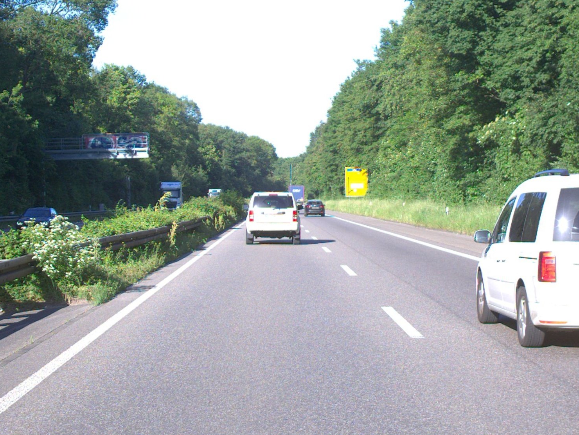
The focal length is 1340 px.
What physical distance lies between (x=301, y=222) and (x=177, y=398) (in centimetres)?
3315

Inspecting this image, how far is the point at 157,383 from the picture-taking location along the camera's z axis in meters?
11.0

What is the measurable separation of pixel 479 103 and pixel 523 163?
7.21m

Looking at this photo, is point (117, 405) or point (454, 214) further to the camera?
point (454, 214)

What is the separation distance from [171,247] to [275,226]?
1022cm

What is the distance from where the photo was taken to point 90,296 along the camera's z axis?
2022 centimetres

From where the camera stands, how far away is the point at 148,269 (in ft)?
84.4

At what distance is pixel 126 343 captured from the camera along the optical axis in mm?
14048

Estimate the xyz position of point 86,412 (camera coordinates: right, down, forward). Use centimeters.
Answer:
(-144, 137, 951)

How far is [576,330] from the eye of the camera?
1220 centimetres

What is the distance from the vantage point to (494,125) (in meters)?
71.3

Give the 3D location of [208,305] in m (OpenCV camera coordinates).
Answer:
(-1.14, 1.24, 18.96)

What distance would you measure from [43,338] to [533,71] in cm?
4325

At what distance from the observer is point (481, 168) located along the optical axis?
77.6 m

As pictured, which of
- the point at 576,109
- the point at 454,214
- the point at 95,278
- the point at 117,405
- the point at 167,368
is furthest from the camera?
the point at 454,214

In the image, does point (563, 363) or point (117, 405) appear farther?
point (563, 363)

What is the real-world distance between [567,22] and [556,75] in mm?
7583

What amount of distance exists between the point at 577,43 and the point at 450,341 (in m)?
38.8

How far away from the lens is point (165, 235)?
33.7m

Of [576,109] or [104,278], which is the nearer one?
[104,278]

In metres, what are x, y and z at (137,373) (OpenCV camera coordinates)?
(-1.31, 1.33, 11.57)

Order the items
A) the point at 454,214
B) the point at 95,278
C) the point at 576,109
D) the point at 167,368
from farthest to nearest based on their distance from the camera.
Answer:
the point at 454,214
the point at 576,109
the point at 95,278
the point at 167,368

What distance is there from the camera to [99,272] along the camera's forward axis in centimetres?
2109
